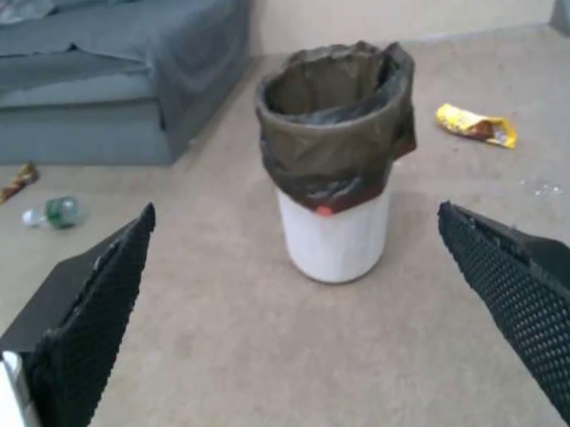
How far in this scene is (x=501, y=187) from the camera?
0.776 metres

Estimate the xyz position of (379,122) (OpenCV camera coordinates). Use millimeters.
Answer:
(137, -100, 515)

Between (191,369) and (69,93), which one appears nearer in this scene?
(191,369)

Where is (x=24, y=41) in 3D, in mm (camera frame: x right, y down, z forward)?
(-913, -453, 1143)

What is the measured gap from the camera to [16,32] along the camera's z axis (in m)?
1.307

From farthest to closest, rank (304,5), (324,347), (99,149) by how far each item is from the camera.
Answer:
(304,5) → (99,149) → (324,347)

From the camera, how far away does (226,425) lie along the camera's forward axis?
1.620 feet

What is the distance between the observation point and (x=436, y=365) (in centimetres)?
51.5

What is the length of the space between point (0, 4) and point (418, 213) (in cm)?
201.8

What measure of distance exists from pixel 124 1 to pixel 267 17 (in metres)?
0.637

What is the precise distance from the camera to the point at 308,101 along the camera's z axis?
68.9 centimetres

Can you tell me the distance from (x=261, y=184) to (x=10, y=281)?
62.8 cm

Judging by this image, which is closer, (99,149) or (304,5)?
(99,149)

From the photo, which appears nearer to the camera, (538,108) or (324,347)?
(324,347)

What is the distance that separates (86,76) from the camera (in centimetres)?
97.4

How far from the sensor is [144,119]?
102.3cm

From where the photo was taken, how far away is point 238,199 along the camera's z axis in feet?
2.917

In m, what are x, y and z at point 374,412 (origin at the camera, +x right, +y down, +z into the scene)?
(0.121, 0.204, 0.480)

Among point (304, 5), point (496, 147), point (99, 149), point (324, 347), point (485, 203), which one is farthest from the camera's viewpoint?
point (304, 5)

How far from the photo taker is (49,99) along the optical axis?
1.036 m

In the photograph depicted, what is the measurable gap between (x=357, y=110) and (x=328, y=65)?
19.4 cm

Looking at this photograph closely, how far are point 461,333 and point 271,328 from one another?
29.7cm

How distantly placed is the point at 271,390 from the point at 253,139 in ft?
2.316
